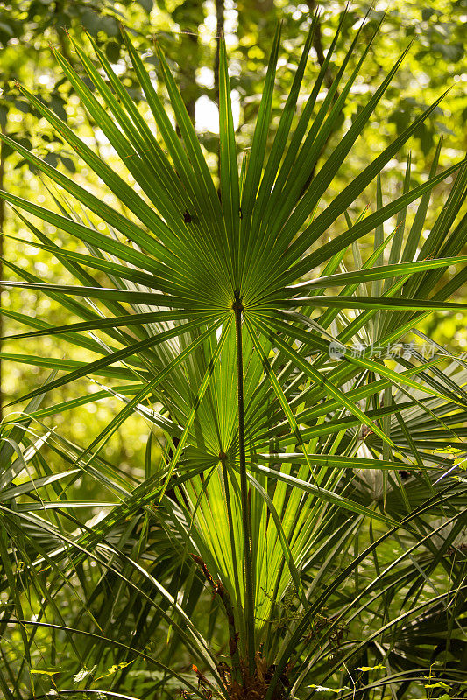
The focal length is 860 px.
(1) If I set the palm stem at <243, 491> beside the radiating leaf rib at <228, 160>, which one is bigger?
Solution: the palm stem
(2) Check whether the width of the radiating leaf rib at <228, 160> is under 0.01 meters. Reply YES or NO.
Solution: NO
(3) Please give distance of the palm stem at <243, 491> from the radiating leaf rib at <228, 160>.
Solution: 0.58 meters
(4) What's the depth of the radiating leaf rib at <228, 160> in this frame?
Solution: 1.38 meters
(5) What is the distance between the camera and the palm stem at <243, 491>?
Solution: 1.52 meters
